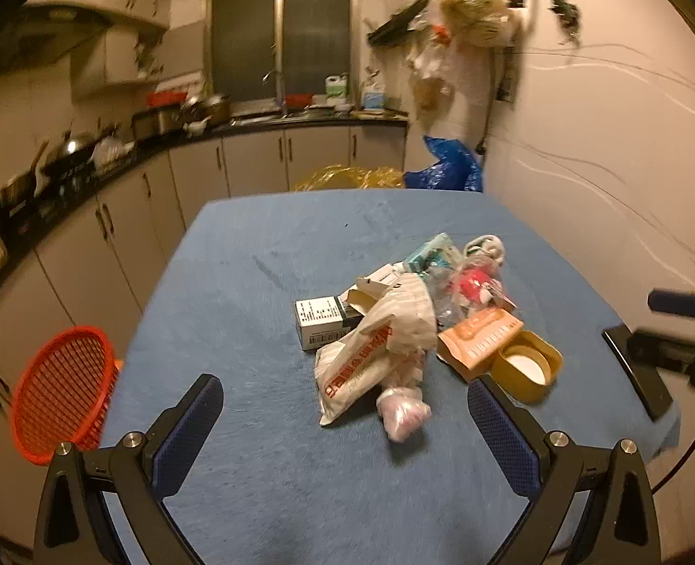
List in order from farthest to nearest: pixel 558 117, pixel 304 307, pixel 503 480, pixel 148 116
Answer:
pixel 148 116 > pixel 558 117 > pixel 304 307 > pixel 503 480

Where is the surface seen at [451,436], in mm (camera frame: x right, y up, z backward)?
(89, -130, -210)

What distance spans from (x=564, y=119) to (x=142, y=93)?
245.0 centimetres

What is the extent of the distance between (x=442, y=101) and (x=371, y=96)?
84.3 cm

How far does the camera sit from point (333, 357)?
0.228 m

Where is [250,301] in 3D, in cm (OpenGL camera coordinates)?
(-12.1, -2.3, -34.6)

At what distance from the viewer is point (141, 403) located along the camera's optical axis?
0.215m

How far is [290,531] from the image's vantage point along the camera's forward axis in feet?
0.475

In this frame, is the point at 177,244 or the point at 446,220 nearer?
the point at 446,220

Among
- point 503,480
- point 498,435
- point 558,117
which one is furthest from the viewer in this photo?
point 558,117

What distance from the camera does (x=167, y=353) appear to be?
0.269m

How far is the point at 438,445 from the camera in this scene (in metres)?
0.204

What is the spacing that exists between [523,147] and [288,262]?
740 millimetres

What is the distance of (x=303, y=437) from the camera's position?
0.692 ft

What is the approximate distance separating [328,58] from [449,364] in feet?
7.253

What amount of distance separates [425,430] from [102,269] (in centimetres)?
114.5

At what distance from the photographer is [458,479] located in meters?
0.177

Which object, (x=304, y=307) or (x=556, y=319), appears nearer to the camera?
(x=304, y=307)

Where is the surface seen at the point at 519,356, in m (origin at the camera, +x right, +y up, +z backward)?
(0.189, -0.079, -0.270)

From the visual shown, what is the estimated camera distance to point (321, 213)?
55.8cm

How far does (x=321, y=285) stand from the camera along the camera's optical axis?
14.82 inches

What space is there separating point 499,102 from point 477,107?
134 millimetres

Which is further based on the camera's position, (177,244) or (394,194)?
(177,244)
